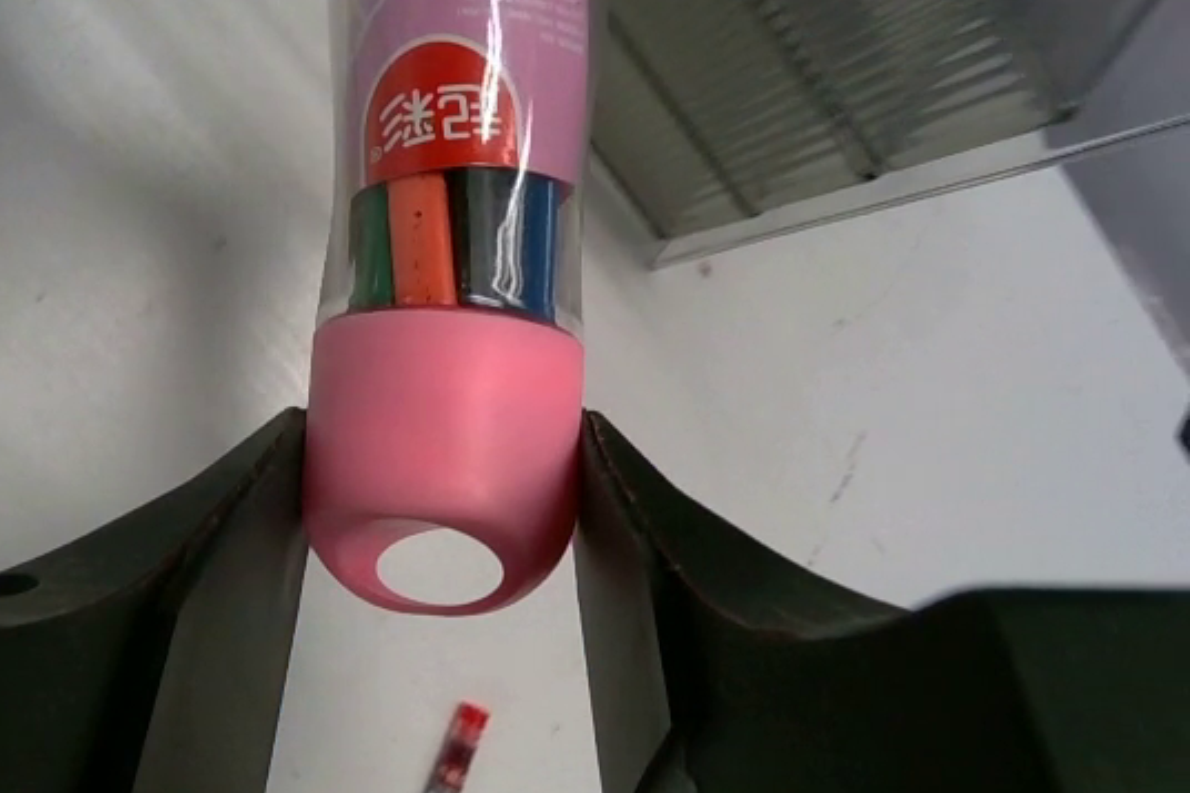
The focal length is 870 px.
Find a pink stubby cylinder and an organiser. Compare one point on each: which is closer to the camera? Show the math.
Pink stubby cylinder: at (447, 236), depth ~ 12.8 cm
Organiser: at (835, 9), depth ~ 21.3 cm
Depths: 12.8 < 21.3
Closer: pink stubby cylinder
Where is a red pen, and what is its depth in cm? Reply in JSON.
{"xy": [451, 778], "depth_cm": 27.6}
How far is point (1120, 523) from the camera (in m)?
0.445
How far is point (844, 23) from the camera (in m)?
0.214
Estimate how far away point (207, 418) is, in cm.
26.3
